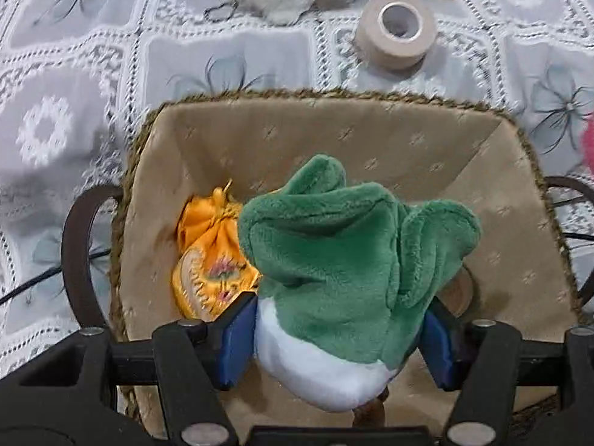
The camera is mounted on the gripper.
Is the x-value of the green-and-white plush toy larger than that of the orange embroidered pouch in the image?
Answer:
yes
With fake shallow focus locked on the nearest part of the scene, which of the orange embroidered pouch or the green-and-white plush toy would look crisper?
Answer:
the green-and-white plush toy
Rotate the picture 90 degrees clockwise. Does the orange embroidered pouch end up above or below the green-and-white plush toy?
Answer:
above
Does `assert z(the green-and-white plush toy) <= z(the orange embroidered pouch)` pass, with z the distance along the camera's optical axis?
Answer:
yes
